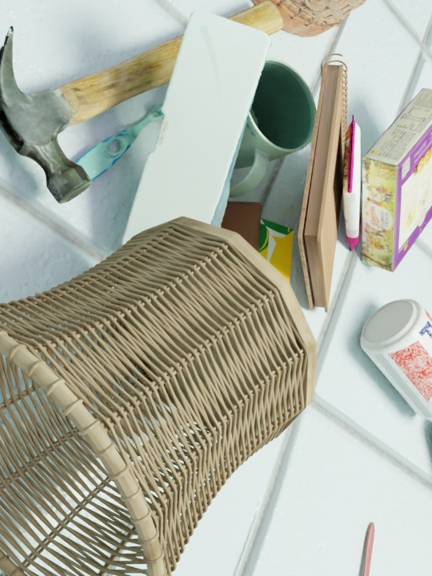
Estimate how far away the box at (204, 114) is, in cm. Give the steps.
Edge pixels: (196, 11), (127, 241)
Physical span: about 19.3 cm
Span in pixels = sqrt((196 - 127)^2 + (241 - 11)^2) = 240 px
Focal length: about 730 px
Depth = focal length * physical span / span in pixels = 730 * 19.3 / 240 = 58.7 cm
